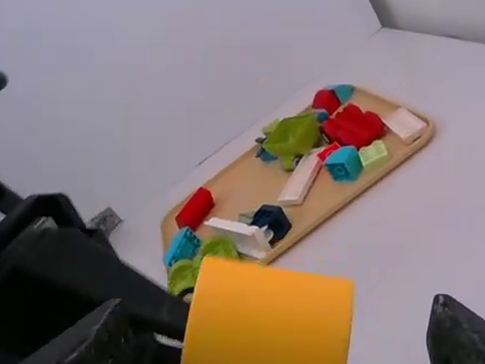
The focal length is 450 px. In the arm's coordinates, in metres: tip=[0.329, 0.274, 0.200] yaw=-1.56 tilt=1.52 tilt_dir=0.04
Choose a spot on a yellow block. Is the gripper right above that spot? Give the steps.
Yellow block: pixel (266, 330)
Where the gripper would land: (280, 321)
Error right in the picture ≈ 0.001 m
Error up in the picture ≈ -0.008 m
Picture right, in the arm's axes = (cos(yaw), sin(yaw)) = (cos(-1.56), sin(-1.56)) = (0.011, -1.000)
Picture up, in the arm's axes = (-sin(yaw), cos(yaw)) = (1.000, 0.011)
Move = error right × picture right + error up × picture up = 0.001 × (0.011, -1.000) + (-0.008) × (1.000, 0.011) = (-0.008, -0.001) m
New position = tip + move = (0.329, 0.274) + (-0.008, -0.001) = (0.321, 0.273) m
Distance to move = √((-0.008)² + (-0.001)²) = 0.008 m
Lined up (within 0.02 m)? 0.008 < 0.02, so yes
